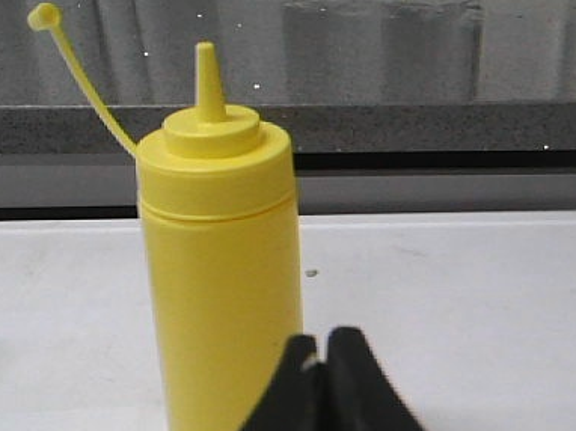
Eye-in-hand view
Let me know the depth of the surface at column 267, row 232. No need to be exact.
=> 279 mm
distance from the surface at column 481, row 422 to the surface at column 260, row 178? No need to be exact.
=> 182 mm
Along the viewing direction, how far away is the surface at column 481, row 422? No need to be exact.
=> 363 mm
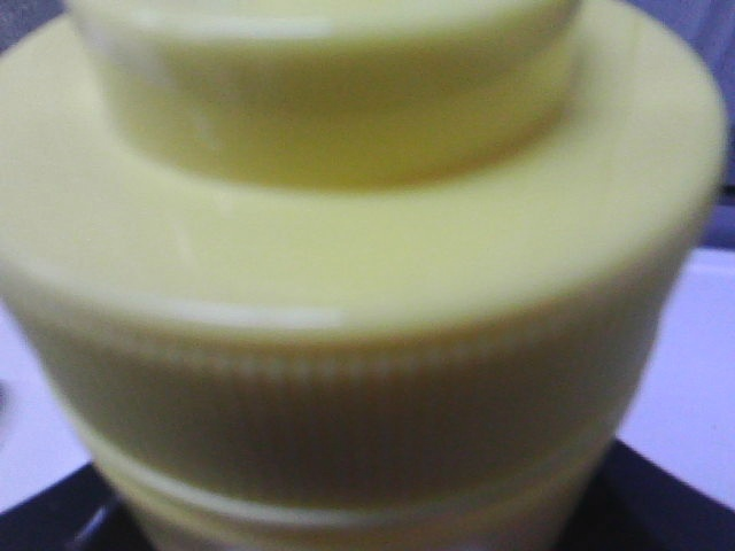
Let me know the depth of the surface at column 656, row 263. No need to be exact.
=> 244 mm
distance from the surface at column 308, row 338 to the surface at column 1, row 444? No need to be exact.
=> 227 mm
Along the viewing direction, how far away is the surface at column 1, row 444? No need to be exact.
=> 250 mm
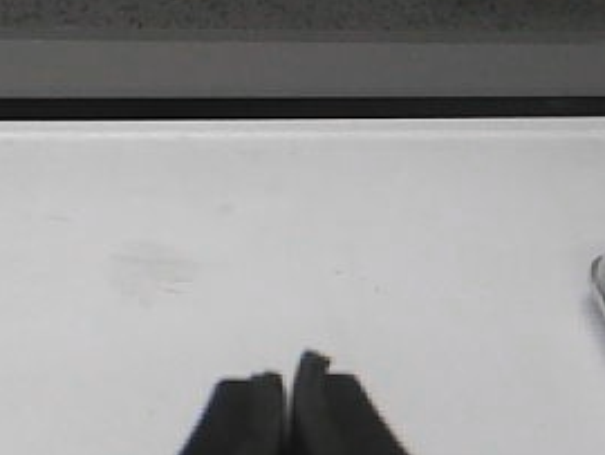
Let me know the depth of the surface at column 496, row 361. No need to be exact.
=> 462 mm
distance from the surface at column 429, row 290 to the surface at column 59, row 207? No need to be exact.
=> 175 mm
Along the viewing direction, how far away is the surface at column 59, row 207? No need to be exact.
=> 514 mm
